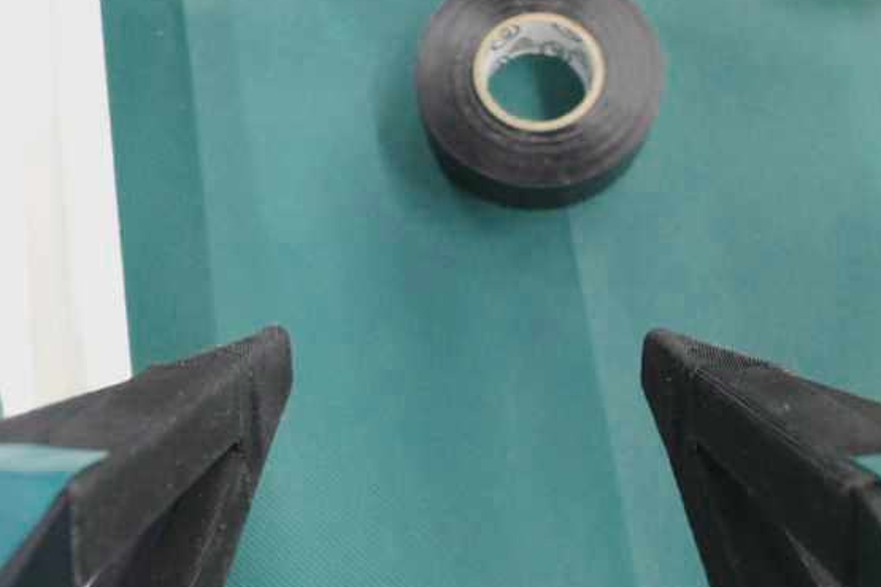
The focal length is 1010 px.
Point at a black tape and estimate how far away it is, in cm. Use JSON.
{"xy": [507, 164], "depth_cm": 28.1}
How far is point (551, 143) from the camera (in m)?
0.28
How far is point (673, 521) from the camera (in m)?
0.27
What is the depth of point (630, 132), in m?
0.28
